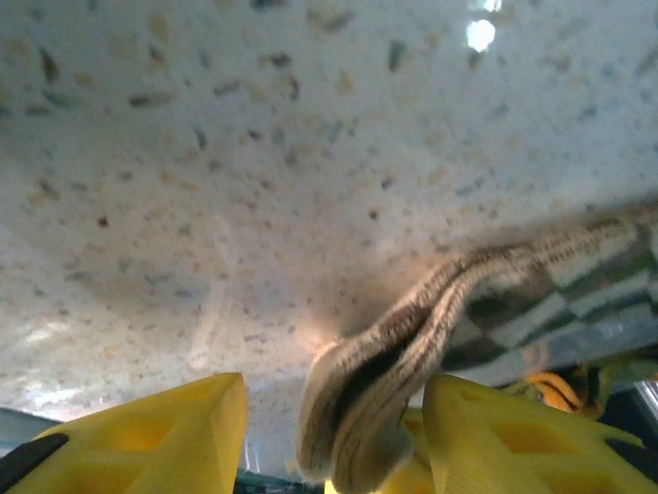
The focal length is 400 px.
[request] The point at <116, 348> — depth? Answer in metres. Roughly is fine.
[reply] 0.09
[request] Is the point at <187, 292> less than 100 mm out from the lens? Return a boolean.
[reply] True
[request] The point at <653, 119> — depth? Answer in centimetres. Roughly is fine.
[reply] 7
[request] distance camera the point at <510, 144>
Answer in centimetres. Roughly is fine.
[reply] 7
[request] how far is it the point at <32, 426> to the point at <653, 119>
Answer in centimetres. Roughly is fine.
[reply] 18
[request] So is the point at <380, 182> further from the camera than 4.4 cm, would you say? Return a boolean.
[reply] True
